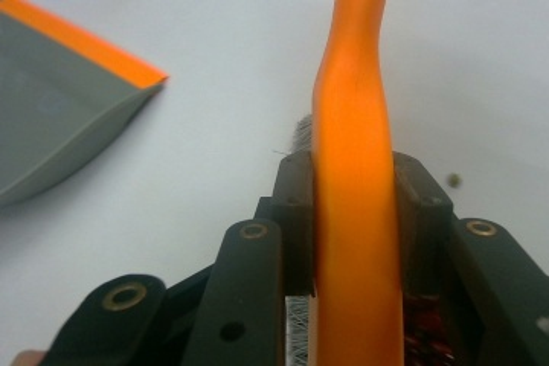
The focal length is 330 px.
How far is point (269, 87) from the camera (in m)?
0.18
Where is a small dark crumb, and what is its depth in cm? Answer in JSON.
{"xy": [455, 179], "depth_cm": 14.4}
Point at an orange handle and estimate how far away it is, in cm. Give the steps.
Pixel: (356, 314)
Edge pixels: (314, 183), (392, 183)
Size in pixels = 392 - 314 = 78 px
Real size: about 2.0 cm
Depth = focal length * real size / size in pixels = 330 * 2.0 / 78 = 8.5 cm
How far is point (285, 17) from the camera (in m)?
0.19
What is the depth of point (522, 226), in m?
0.13
